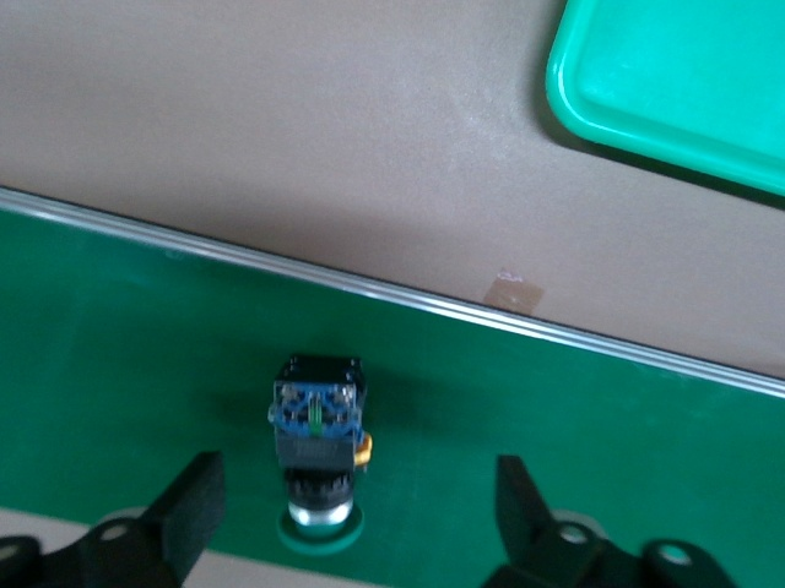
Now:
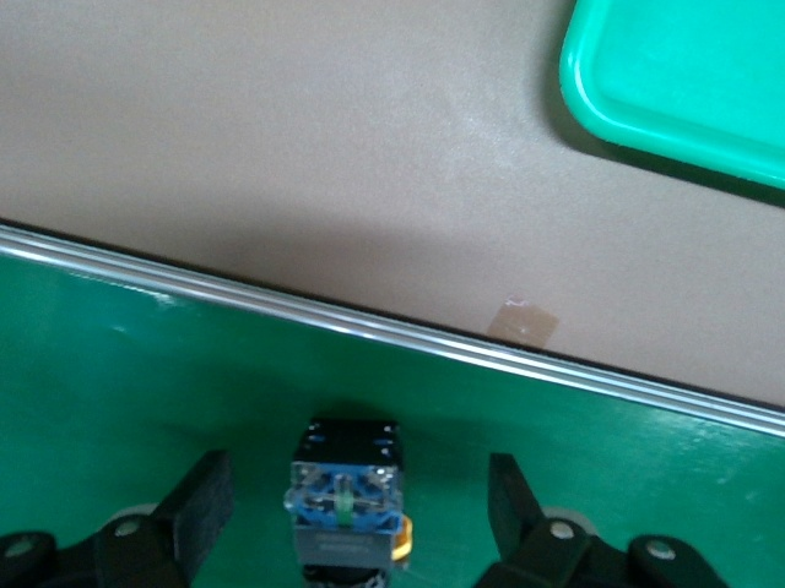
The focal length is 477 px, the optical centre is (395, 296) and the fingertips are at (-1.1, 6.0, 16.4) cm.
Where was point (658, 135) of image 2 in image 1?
[627, 134]
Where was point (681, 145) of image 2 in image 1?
[647, 142]
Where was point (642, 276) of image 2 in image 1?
[616, 253]
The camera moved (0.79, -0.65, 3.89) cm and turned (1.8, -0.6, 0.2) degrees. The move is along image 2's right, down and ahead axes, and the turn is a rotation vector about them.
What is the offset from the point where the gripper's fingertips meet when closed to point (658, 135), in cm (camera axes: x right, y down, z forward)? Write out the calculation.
Same point in image 1: (627, 134)
Lens distortion: small
With the camera's turn undone = (627, 134) rotated by (-1.8, 0.6, -0.2) degrees = (630, 149)
Parallax in x = 630 - 658 = -28 px
Pixels from centre = 630 - 395 = 235 px
Depth = (focal length * move right - pixels from centre * move ahead) / parallax = (477 * 0.79 - 235 * 3.89) / (-28) = (376.83 - 914.15) / (-28) = -537.32 / (-28) = 19.2 cm
Right of the camera ≈ 10.7 cm
Down from the camera ≈ -6.6 cm
Offset = (right, down, depth) - fingertips = (10.7, -6.6, 19.2) - (-1.1, 6.0, 16.4) = (11.8, -12.6, 2.8) cm
Is that point where the fingertips would close? no
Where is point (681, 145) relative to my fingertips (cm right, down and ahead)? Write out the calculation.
Same point in image 1: (647, 142)
Lens distortion: small
With the camera's turn undone = (647, 142) rotated by (-1.8, 0.6, -0.2) degrees = (650, 157)
Parallax in x = 650 - 681 = -31 px
Pixels from centre = 650 - 395 = 255 px
Depth = (focal length * move right - pixels from centre * move ahead) / parallax = (477 * 0.79 - 255 * 3.89) / (-31) = (376.83 - 991.95) / (-31) = -615.12 / (-31) = 19.8 cm
Right of the camera ≈ 12.0 cm
Down from the camera ≈ -6.4 cm
Offset = (right, down, depth) - fingertips = (12.0, -6.4, 19.8) - (-1.1, 6.0, 16.4) = (13.1, -12.4, 3.4) cm
Is that point where the fingertips would close? no
